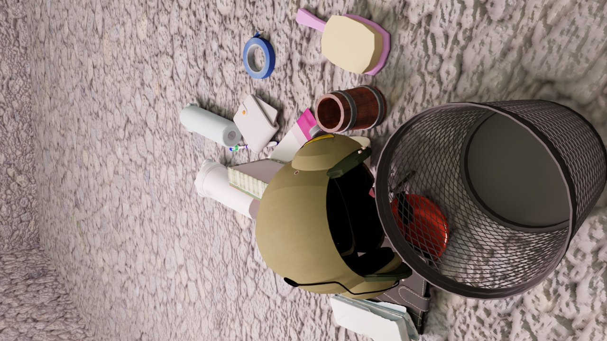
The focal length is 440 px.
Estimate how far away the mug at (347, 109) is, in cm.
78.0
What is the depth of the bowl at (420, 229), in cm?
75.8
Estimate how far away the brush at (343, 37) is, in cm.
80.2
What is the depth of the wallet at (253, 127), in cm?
100.3
